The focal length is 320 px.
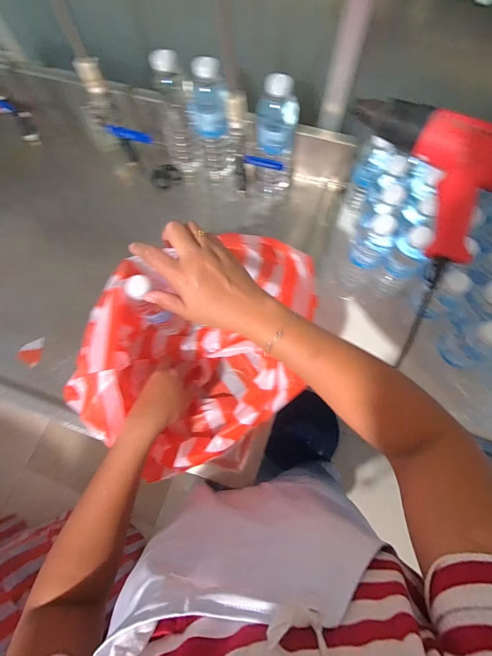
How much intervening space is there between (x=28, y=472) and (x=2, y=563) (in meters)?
0.763

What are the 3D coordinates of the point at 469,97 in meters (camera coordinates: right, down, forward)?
(0.466, -0.481, 0.670)

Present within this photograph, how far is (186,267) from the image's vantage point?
32.2 centimetres

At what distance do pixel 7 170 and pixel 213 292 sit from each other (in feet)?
3.451

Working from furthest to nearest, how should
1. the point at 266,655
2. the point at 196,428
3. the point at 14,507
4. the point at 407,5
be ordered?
1. the point at 14,507
2. the point at 407,5
3. the point at 196,428
4. the point at 266,655

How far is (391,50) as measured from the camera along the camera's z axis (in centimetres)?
65.2

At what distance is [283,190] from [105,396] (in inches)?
20.15

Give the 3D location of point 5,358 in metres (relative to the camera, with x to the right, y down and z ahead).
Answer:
(-0.513, 0.066, 0.684)

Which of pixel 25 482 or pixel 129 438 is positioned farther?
pixel 25 482

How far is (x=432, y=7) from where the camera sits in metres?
0.601

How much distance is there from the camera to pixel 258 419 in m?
0.461

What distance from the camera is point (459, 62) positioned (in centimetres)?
64.5

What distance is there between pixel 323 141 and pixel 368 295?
1.001 ft

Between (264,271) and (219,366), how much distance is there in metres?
0.180

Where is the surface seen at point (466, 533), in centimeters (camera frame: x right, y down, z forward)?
(15.2, 14.1, 22.1)

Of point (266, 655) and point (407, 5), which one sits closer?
point (266, 655)

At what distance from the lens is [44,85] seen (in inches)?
28.24

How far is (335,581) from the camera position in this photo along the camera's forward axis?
0.765ft

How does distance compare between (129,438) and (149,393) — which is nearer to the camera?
(129,438)

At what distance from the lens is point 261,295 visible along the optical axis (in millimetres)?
332

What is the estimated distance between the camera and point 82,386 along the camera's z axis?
1.391 ft

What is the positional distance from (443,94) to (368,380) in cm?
73.6

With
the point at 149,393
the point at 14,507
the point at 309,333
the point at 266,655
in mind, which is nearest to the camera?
the point at 266,655
